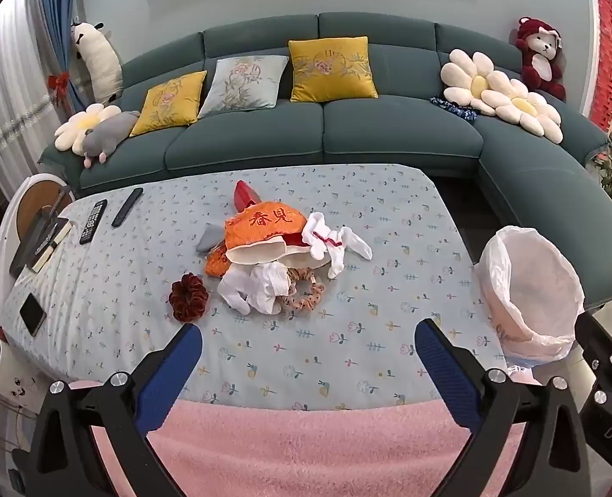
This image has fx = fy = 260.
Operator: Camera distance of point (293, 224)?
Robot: about 40.9 centimetres
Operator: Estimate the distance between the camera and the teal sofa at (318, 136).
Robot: about 94.6 centimetres
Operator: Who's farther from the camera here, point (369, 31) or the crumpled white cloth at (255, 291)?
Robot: point (369, 31)
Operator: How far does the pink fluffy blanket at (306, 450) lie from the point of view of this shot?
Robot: about 21.7 centimetres
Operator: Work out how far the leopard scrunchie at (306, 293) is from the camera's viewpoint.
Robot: about 39.1 centimetres
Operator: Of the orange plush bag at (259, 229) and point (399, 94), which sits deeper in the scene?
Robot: point (399, 94)
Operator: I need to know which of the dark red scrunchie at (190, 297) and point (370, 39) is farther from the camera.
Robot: point (370, 39)
